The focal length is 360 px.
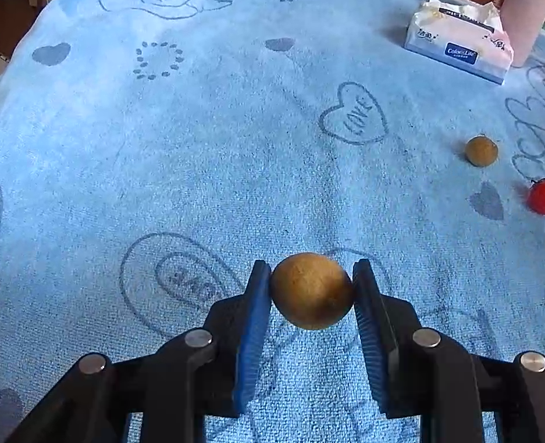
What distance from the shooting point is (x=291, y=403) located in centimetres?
14.9

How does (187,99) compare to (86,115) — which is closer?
(86,115)

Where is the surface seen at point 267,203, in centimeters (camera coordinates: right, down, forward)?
(-0.3, -1.1, 21.8)

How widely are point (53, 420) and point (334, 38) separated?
1.305 feet

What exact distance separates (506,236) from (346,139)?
0.14m

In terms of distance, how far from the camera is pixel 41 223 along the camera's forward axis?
0.18 meters

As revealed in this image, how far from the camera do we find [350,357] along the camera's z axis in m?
0.16

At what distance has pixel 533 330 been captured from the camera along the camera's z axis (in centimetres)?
17.0

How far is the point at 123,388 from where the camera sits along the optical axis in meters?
0.07

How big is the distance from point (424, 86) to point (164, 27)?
0.28 m

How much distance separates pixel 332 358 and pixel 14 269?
17.5 centimetres

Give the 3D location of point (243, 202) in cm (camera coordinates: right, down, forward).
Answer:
(-1.8, -1.2, 21.9)

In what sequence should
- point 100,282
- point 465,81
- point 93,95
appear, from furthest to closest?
point 465,81
point 93,95
point 100,282

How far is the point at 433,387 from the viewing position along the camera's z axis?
60 mm

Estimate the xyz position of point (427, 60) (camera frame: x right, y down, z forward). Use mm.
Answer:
(171, -177, 343)

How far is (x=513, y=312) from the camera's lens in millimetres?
179

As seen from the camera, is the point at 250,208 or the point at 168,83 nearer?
the point at 250,208

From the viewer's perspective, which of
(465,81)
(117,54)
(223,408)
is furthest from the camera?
(465,81)

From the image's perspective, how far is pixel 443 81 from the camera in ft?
1.05

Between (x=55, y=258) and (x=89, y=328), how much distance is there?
4.6cm

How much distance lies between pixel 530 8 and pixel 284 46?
330 mm

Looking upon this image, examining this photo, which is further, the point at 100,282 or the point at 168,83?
the point at 168,83

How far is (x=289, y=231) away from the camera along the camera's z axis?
0.681 ft
